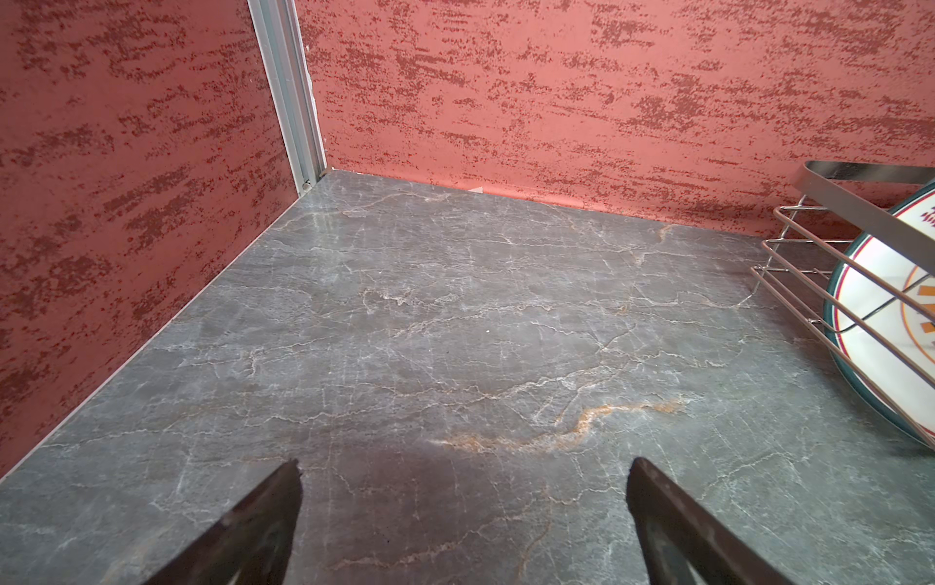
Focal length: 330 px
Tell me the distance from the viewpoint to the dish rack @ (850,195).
The depth is 217 millimetres.
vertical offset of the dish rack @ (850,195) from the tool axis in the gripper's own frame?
Target offset 43 millimetres up.
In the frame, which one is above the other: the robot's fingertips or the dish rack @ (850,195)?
The dish rack @ (850,195) appears above the robot's fingertips in the frame.
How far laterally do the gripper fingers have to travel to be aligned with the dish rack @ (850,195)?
Looks like 259 millimetres to the right.
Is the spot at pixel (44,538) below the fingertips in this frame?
Yes.
